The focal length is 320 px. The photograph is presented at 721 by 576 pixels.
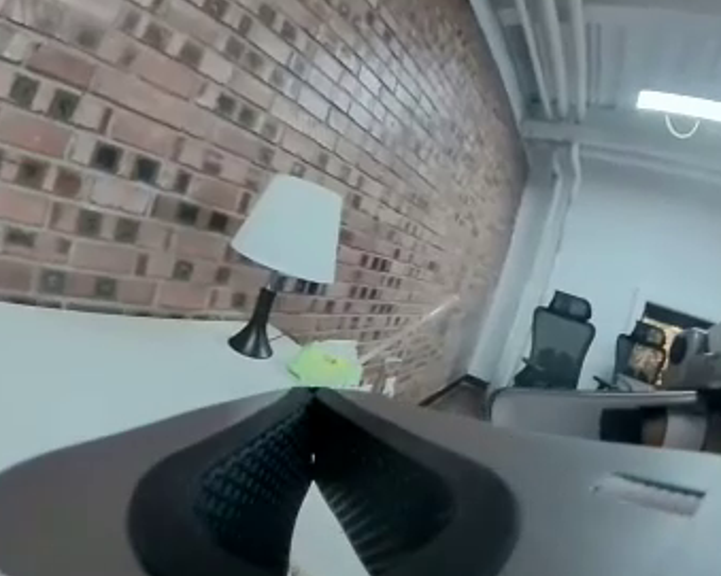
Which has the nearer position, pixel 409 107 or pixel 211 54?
pixel 211 54

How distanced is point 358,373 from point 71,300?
548 millimetres

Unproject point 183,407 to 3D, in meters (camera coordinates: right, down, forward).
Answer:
(-0.226, 0.166, 0.382)

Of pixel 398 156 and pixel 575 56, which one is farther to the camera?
pixel 575 56

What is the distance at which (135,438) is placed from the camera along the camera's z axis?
0.063 meters

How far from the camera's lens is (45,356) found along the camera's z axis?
31.2 centimetres

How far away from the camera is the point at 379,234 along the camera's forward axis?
1.152 m

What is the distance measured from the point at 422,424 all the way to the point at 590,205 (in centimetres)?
351.8

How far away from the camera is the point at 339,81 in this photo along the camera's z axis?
75.1cm

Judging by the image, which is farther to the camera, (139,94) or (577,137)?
(577,137)

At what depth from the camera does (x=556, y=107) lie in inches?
85.81

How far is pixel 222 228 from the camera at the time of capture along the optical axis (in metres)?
0.644

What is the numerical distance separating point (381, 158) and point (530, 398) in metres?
0.990

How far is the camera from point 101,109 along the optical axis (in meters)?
0.364

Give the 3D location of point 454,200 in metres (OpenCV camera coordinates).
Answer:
(0.497, -0.441, 1.627)

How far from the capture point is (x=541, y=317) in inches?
88.34

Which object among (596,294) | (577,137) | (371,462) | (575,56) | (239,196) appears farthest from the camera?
(596,294)

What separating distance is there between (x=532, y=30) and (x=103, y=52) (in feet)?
6.960

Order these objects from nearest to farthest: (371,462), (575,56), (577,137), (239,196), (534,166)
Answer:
(371,462) → (239,196) → (575,56) → (577,137) → (534,166)

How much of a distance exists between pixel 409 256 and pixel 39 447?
1.336m

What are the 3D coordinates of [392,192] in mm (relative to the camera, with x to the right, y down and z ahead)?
(121, -342, 1130)

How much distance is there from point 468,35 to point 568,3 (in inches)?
23.72

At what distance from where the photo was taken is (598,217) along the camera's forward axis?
8.866 feet
